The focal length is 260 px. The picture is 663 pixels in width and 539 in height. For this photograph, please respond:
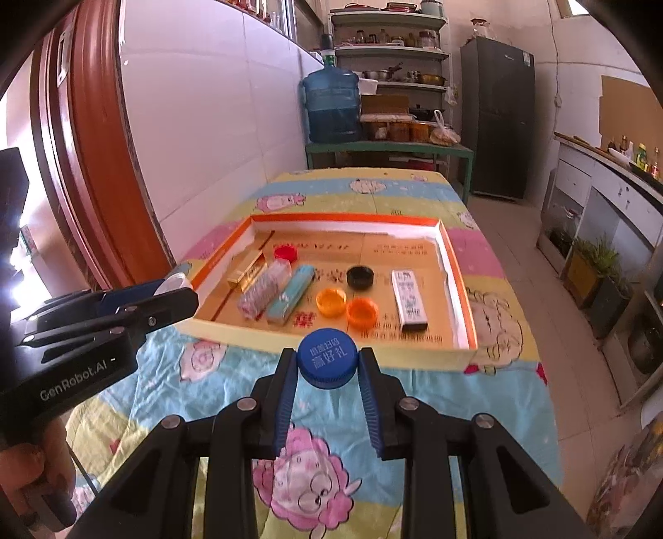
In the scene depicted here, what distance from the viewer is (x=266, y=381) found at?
0.094 m

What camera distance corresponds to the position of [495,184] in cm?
175.6

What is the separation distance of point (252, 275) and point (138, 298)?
17.7cm

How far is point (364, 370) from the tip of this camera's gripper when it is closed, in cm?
2.9

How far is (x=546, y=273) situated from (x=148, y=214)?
1.677 metres

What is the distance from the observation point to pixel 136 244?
29.1 cm

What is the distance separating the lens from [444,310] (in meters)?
0.248

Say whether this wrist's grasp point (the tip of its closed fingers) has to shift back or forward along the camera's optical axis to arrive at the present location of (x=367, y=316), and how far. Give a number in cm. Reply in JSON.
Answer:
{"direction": "forward", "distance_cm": 11.5}

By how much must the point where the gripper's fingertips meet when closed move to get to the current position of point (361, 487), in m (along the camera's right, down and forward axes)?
(0.021, 0.098, 0.005)

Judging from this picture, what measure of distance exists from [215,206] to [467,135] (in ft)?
7.234

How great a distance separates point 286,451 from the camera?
158 millimetres

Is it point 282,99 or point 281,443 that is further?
point 282,99

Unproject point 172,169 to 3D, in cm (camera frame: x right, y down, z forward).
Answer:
(-26.6, -20.3, 33.5)

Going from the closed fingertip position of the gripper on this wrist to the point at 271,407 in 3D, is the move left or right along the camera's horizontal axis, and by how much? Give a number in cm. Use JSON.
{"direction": "left", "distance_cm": 2.1}

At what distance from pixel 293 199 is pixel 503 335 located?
0.471m

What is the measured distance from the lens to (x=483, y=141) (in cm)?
154.6

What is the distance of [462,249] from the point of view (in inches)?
13.22

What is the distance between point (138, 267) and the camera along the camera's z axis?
301mm

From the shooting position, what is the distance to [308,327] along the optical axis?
248 mm

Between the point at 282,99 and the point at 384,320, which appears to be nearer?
the point at 384,320

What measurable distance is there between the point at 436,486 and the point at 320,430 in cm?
14.3

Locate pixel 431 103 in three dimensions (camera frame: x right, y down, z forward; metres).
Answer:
(0.949, -1.729, 1.753)

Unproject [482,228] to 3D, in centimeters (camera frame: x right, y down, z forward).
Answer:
(101.3, -40.5, 143.5)

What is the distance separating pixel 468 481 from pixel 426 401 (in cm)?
13.6

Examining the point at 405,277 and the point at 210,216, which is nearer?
the point at 405,277

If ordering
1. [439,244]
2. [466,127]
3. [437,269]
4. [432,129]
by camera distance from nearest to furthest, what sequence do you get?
[437,269] < [439,244] < [432,129] < [466,127]

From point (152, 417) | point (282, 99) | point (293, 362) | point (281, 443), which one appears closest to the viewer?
point (281, 443)
